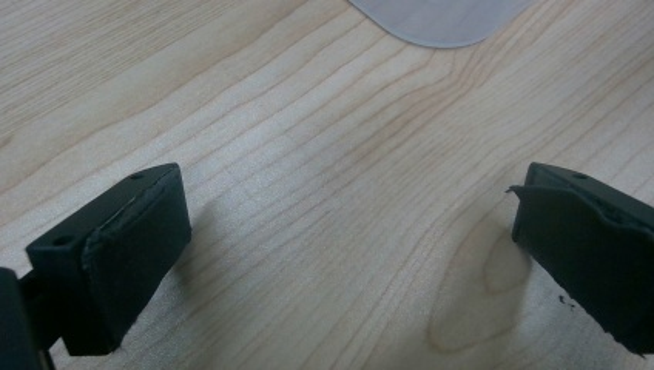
> Give me the range from the camera to the point at (x=293, y=350). Tell me briefly.
Its depth is about 3.4in.
> Give me the range from the camera to the point at (x=48, y=19). Tell me briefly.
Its depth is about 5.0in.
> Give me the range from the camera to the box located at (x=441, y=17). Tell me briefly.
Its depth is about 5.1in.
> Give me the range from the camera to the point at (x=182, y=335). Tell me briefly.
Its depth is about 3.5in.
> Give me the range from the camera to the point at (x=630, y=77). Tell me briefly.
Its depth is about 4.7in.
> Give me the range from the camera to the point at (x=540, y=327). Tell me briefly.
Its depth is about 3.5in.
> How far apart, point to point, are the box located at (x=441, y=17) and the point at (x=293, y=350)? Tell me briefly.
Approximately 5.0in.
> the camera and the point at (x=332, y=142) more than 11in apart? True or false?
false
